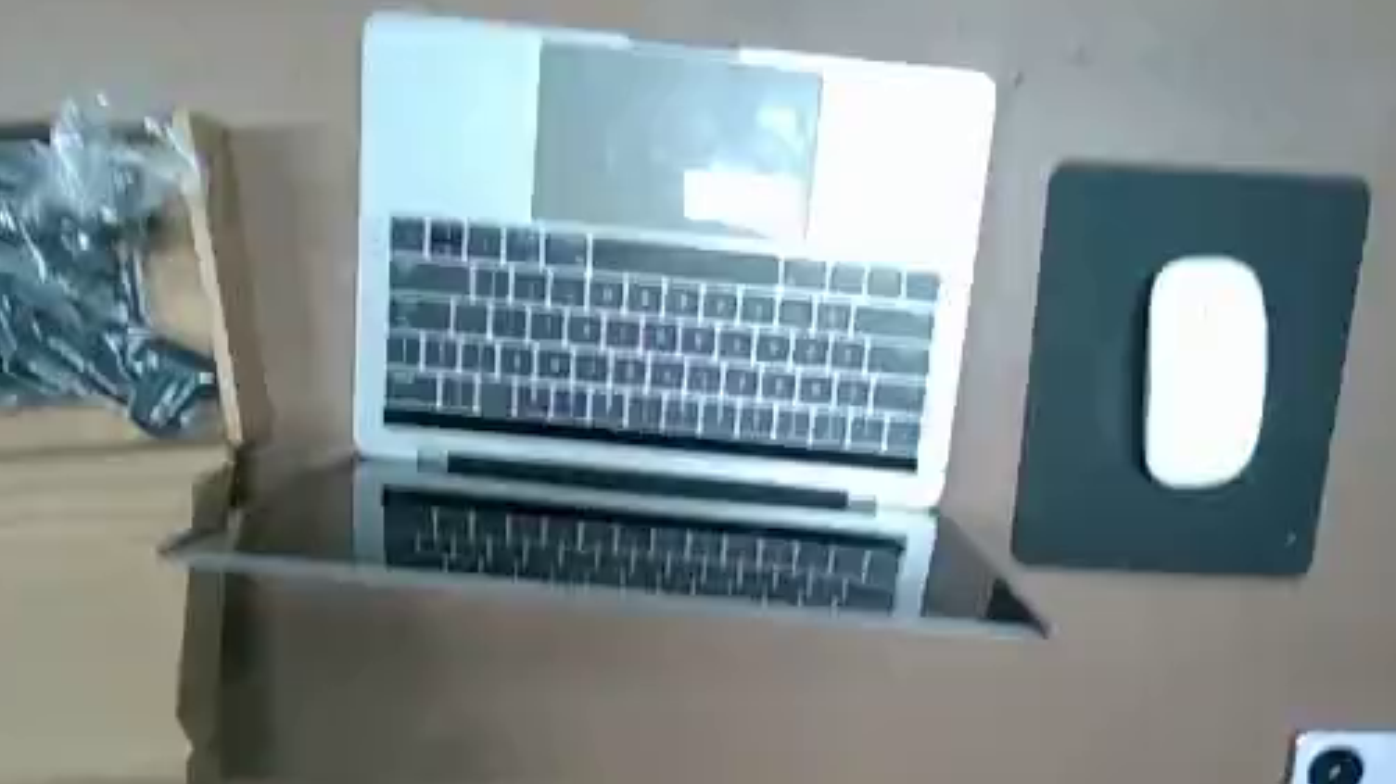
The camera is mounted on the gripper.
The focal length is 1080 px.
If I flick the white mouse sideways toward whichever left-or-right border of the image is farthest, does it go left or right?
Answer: left
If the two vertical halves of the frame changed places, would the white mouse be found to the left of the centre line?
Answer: yes
